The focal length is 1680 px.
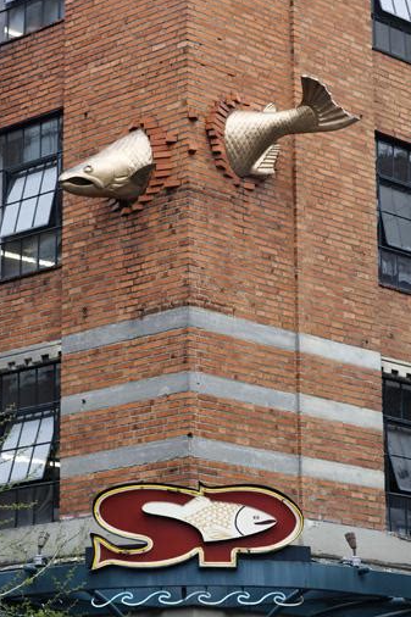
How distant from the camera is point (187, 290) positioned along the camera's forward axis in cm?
2108

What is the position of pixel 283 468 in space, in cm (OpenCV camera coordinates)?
(100, 206, 2153)

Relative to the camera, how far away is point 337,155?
23.5 m

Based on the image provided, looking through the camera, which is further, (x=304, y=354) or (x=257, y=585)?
(x=304, y=354)

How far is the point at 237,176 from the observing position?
868 inches

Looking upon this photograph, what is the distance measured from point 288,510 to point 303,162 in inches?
223

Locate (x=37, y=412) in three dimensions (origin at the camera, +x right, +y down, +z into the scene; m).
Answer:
(-2.34, 1.45, 23.29)

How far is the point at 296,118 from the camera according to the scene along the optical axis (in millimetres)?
21823

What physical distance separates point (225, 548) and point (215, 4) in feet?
25.3

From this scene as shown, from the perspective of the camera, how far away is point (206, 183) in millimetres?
21711

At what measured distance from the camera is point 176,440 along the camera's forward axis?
20.6 meters

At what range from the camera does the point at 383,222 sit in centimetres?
2448

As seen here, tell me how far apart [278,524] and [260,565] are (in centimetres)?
57

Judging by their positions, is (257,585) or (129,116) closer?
(257,585)

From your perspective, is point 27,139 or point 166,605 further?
point 27,139

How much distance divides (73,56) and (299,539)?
757cm

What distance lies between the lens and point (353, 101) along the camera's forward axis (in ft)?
79.0

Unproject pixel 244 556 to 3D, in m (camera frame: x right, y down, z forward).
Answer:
(0.44, 2.81, 19.02)

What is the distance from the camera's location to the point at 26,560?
2174 cm

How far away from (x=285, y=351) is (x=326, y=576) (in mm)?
3898

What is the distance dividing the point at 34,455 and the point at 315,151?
569cm
